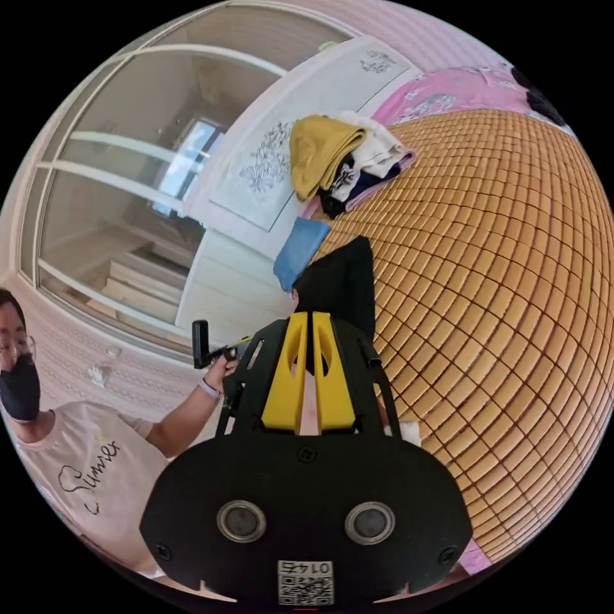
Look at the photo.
distance camera the spot at (373, 287)
Reply in plain English. Close to 0.325 meters.
What's the distance from my viewpoint to the spot at (258, 171)? Reply in plain English. Estimated at 0.660 meters.
In the actual world, the spot at (270, 187) is how far from the spot at (258, 171)? Reply in plain English. About 0.100 meters apart.
Is it the spot at (258, 210) or the spot at (348, 155) that's farther from the camera? Reply in plain English. The spot at (258, 210) is further.
